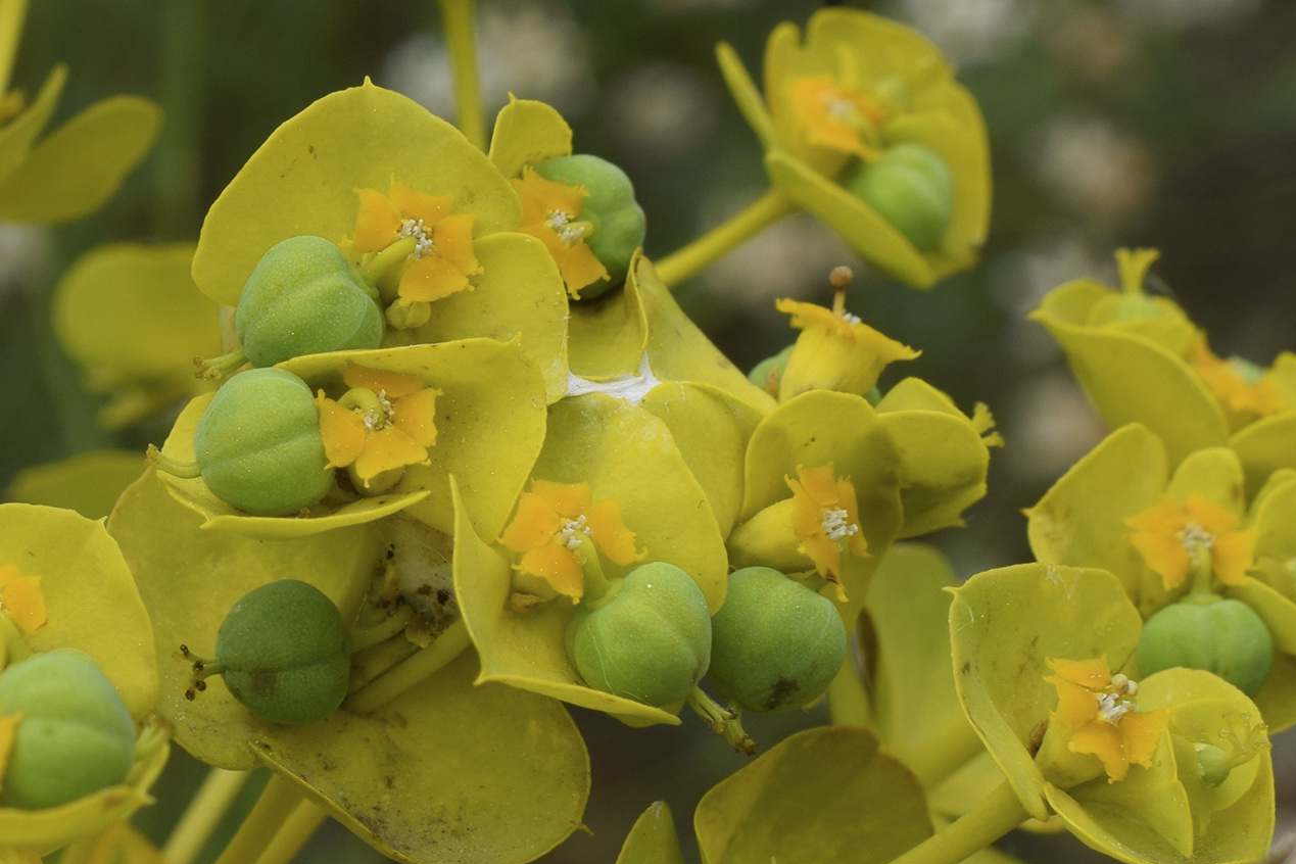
the spot at pixel <308, 720> observed depth ... 7.0 centimeters
the three-lobed fruit near <264, 444> depth value ... 6.5 centimeters
camera range to the green unripe fruit near <774, 641> ... 6.9 centimeters
the cup-shaped yellow bract near <381, 751> camera depth ... 7.2 centimeters
camera-to-green stem near <951, 844> distance ... 7.4 centimeters
the green seed capsule near <306, 304> distance from lens ... 6.7 centimeters
distance camera to the spot at pixel <324, 550> ... 7.3 centimeters
